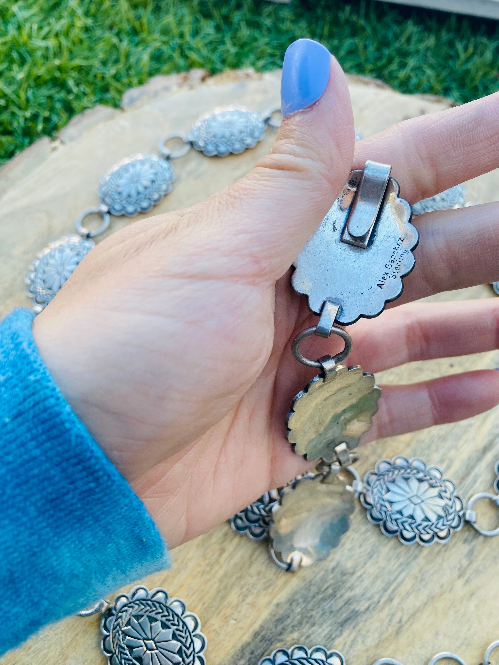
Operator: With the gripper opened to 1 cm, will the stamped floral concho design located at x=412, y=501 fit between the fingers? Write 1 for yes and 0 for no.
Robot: 0
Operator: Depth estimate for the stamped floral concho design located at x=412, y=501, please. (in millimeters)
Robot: About 274 mm.
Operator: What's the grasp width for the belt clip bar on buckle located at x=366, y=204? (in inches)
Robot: About 0.3 in.
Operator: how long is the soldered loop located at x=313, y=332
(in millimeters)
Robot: About 16 mm.
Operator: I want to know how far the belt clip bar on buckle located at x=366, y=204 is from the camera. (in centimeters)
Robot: About 23.3 cm.
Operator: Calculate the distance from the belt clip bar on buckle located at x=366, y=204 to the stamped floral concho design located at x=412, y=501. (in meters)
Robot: About 0.096 m.
